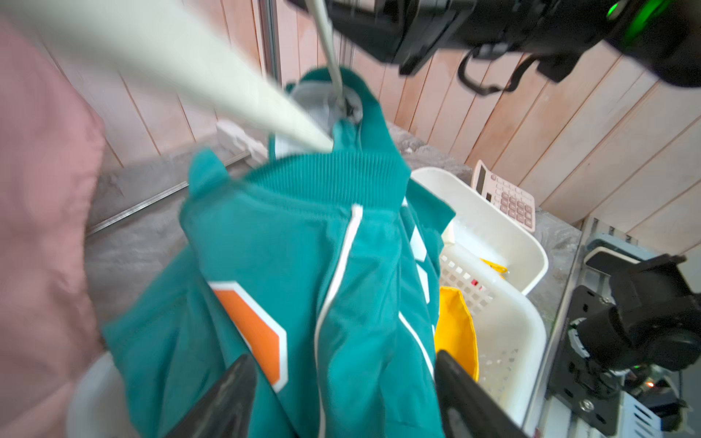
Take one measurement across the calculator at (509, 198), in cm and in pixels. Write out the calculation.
Actual size ~ 14.8 cm
Edges: (473, 172), (534, 216)
Size in the image = sqrt((534 - 473)**2 + (216 - 172)**2) = 75 px
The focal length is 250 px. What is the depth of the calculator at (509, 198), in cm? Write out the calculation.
Depth = focal length * actual size / size in the image = 250 * 14.8 / 75 = 49.3 cm
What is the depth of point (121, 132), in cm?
45.2
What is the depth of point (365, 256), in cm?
12.9
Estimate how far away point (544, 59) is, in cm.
16.7
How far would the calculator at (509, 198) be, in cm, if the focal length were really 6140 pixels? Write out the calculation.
Depth = focal length * actual size / size in the image = 6140 * 14.8 / 75 = 1211.6 cm
